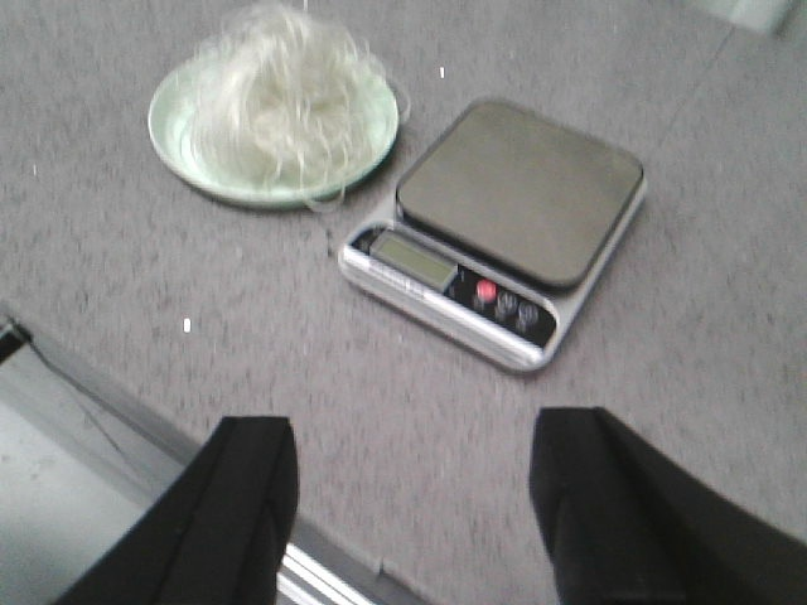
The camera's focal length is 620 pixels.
* **the scale width estimate (cm):** 14.2
* **est. distance the plate located at x=172, y=103 to the scale located at x=494, y=238 (cm):** 27.2
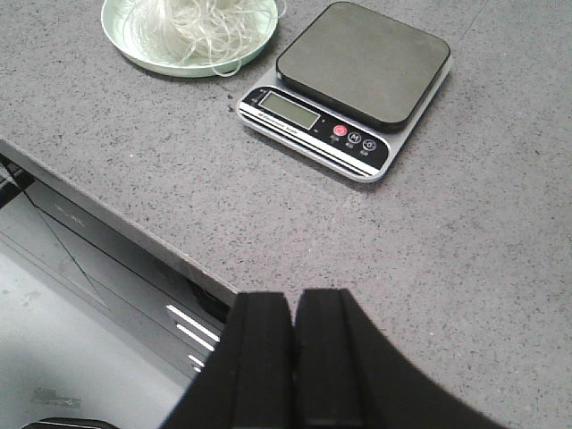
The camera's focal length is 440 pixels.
* **est. distance the plate located at x=112, y=15 to the scale located at x=344, y=96 (cm):** 26.5
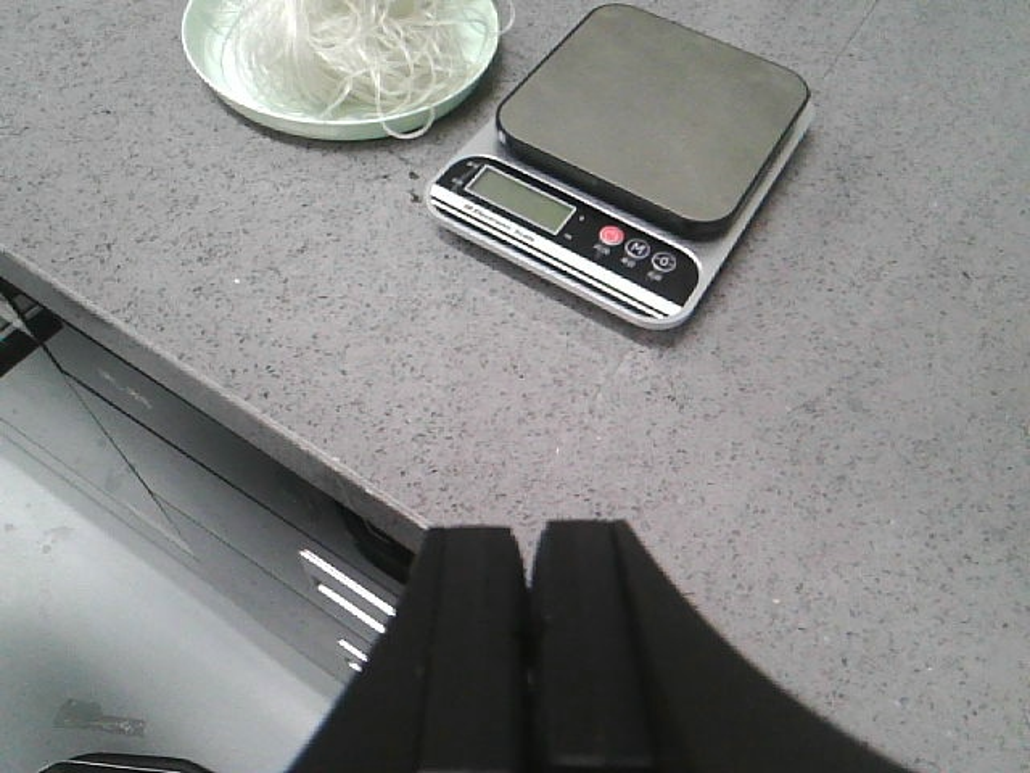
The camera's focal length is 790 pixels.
* **est. distance the plate located at x=205, y=39 to the scale located at x=623, y=168 (cm):** 25.9
